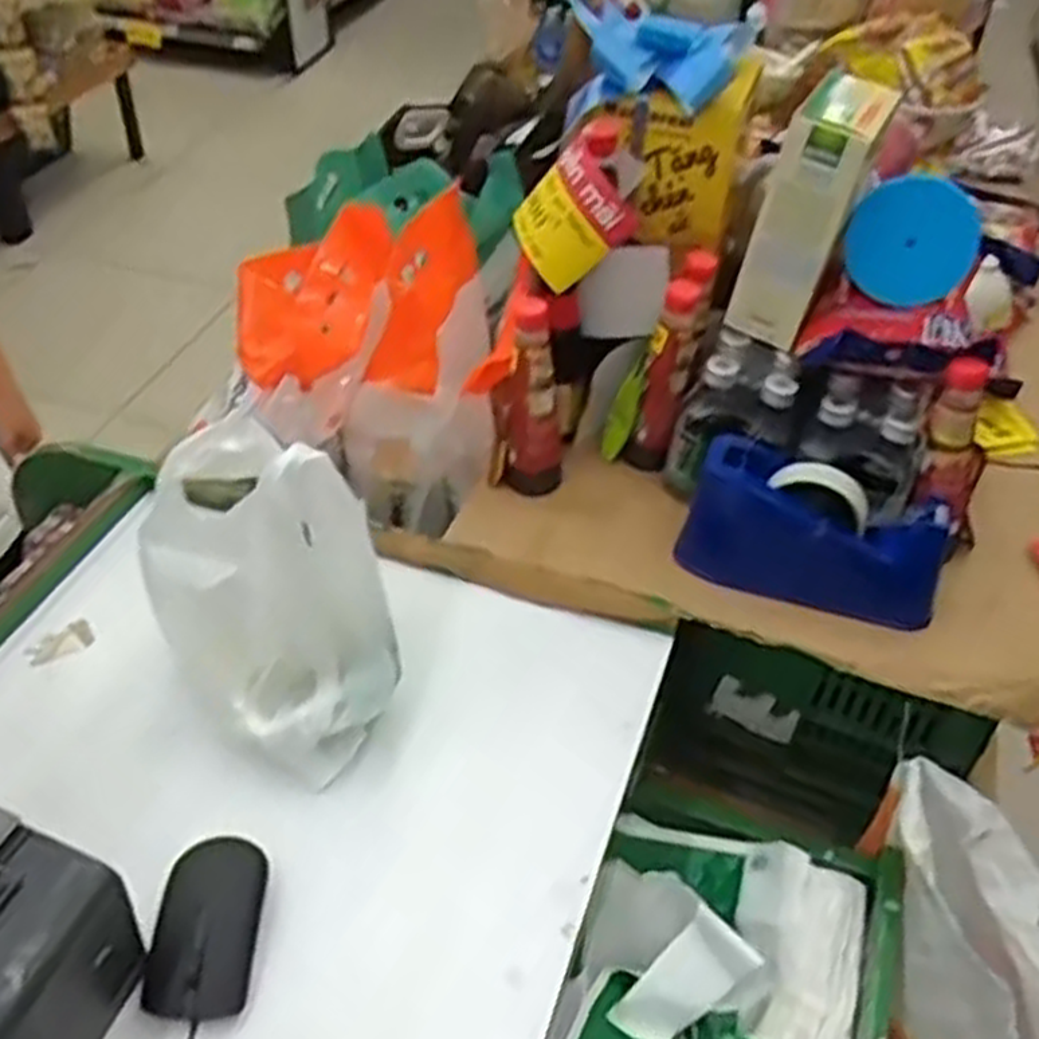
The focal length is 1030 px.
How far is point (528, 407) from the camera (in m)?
0.883
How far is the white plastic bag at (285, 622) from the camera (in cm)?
68.0
